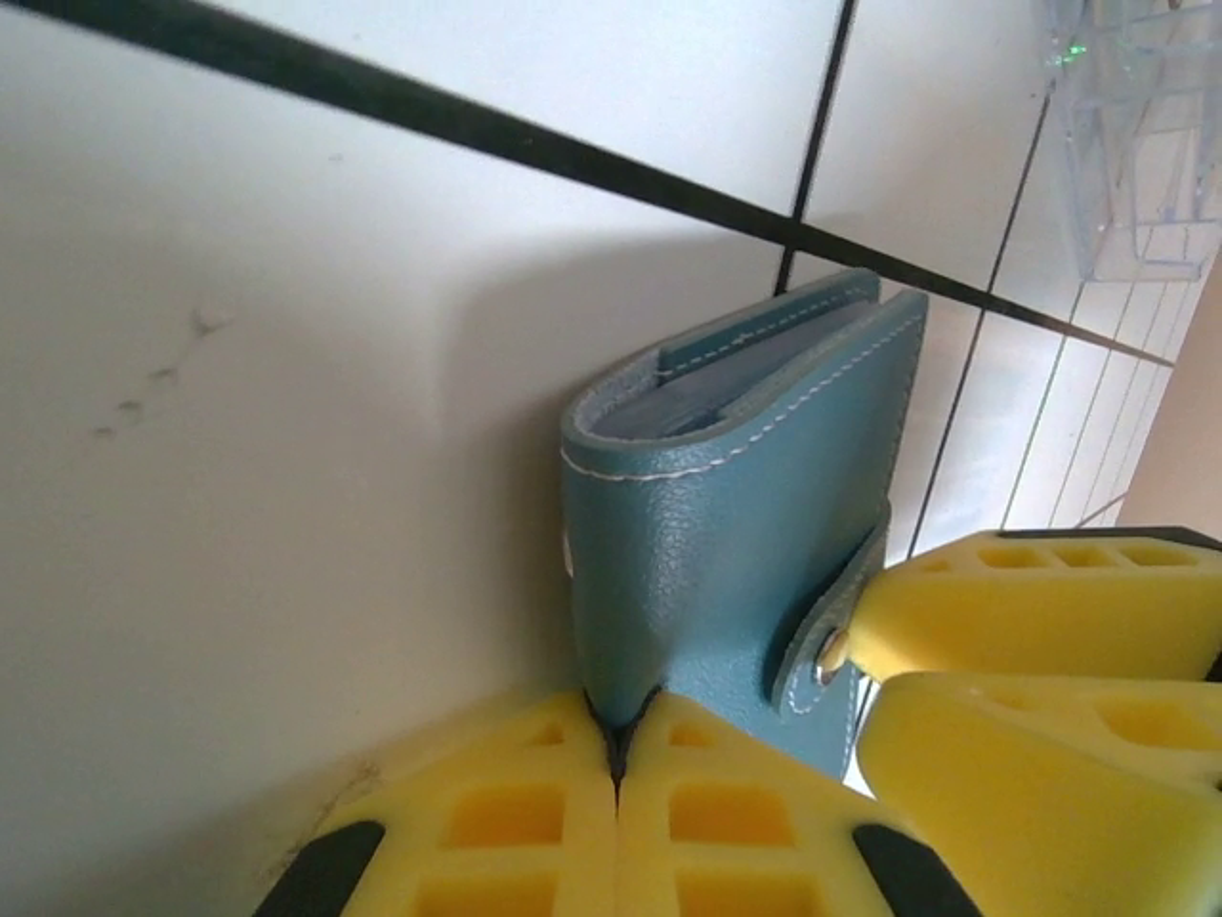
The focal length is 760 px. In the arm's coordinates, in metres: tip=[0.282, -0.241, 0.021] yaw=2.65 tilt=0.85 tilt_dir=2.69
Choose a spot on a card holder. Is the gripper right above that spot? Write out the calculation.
Card holder: pixel (736, 516)
Spot straight below the gripper: (555, 697)
Offset right in the image ≈ 0.010 m
Offset up in the image ≈ 0.030 m
Image right, in the arm's axes = (cos(yaw), sin(yaw)) = (cos(2.65), sin(2.65)) = (-0.882, 0.472)
Image up, in the arm's axes = (-sin(yaw), cos(yaw)) = (-0.472, -0.882)
Move = offset right · image right + offset up · image up = 0.010 · (-0.882, 0.472) + 0.030 · (-0.472, -0.882) = (-0.023, -0.022) m
Target = tip + move = (0.282, -0.241) + (-0.023, -0.022) = (0.259, -0.263) m
Distance to move = √((-0.023)² + (-0.022)²) = 0.032 m
Lined up (within 0.02 m)? 0.032 ≥ 0.02, so no
